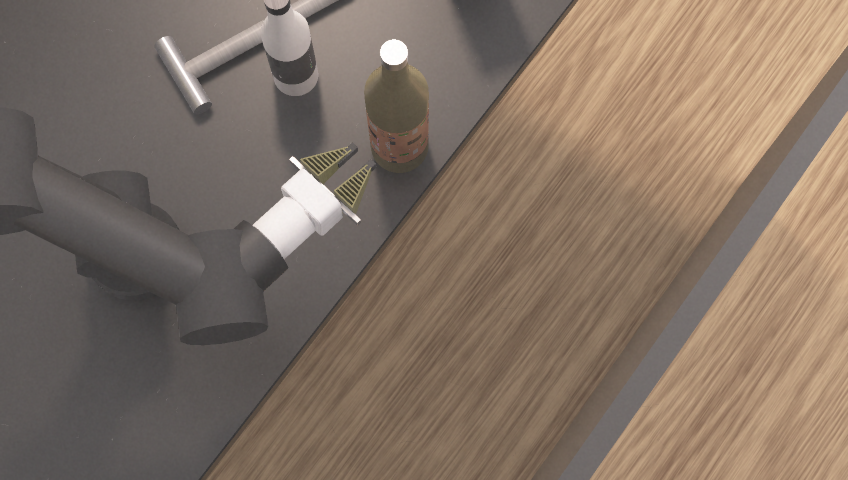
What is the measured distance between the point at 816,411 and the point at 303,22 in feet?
4.213

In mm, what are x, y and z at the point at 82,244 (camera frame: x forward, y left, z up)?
(1306, 347, -5)

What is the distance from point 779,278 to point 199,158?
1.206 metres

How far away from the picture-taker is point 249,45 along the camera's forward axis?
1706mm

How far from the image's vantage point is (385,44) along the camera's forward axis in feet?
4.594

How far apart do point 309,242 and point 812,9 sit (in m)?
1.356

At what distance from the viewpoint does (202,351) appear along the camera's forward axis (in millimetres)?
1615

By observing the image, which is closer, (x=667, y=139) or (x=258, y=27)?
(x=258, y=27)

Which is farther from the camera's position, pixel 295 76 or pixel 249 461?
pixel 249 461

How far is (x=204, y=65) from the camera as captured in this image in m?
1.694

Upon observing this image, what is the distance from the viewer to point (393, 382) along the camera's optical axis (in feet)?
7.695

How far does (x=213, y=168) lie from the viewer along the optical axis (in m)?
1.680

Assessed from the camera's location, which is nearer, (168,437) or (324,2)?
(168,437)

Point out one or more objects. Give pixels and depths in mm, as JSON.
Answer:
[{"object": "hammer", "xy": [217, 56], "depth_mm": 1696}]

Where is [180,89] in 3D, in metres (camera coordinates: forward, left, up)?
(1.692, 0.321, 0.198)

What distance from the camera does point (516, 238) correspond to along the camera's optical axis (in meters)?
2.418

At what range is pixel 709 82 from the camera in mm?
2501

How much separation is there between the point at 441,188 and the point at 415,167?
2.525ft
